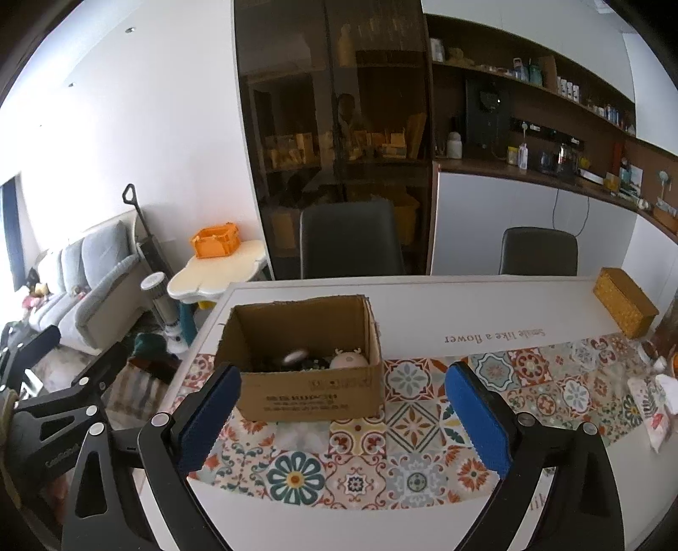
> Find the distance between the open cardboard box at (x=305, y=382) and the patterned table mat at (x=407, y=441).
199 millimeters
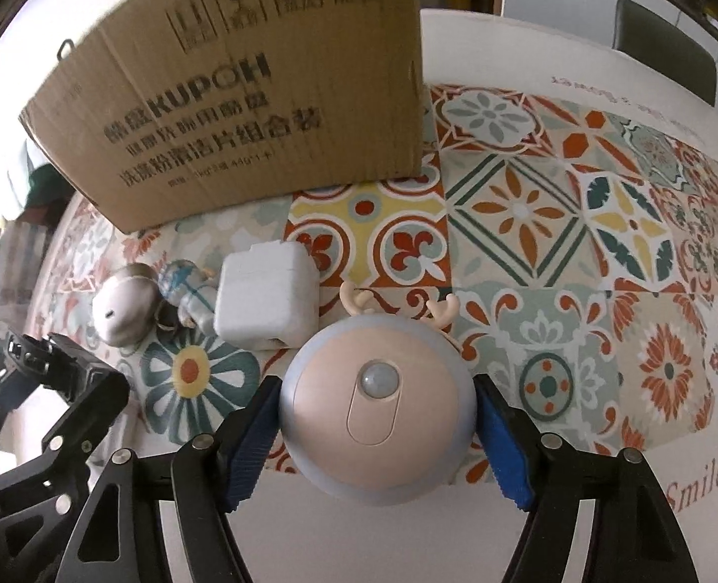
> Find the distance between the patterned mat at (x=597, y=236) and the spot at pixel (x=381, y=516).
192 millimeters
